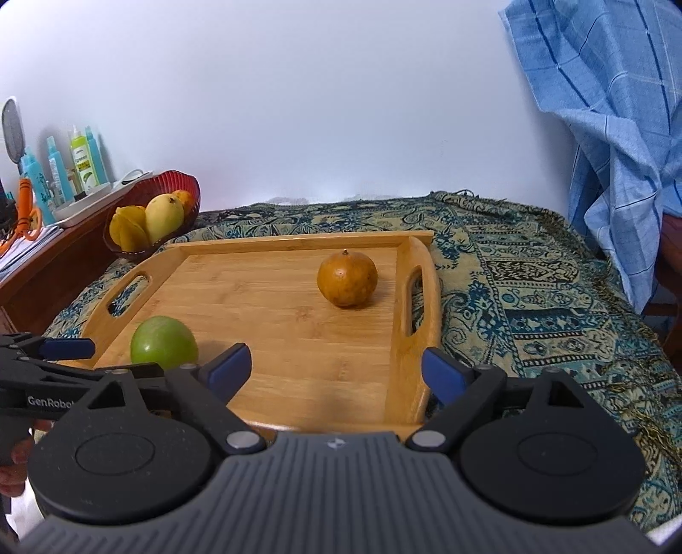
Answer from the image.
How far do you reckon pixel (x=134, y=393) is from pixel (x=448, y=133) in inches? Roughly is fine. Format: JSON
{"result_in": 25}
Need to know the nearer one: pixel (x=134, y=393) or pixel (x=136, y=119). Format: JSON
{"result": "pixel (x=134, y=393)"}
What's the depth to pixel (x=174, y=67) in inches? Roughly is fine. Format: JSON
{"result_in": 22}
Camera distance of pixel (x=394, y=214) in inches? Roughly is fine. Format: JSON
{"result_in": 20}
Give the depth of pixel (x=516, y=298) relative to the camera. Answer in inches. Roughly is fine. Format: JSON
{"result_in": 11}
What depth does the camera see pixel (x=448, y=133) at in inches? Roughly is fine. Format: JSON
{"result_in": 22}
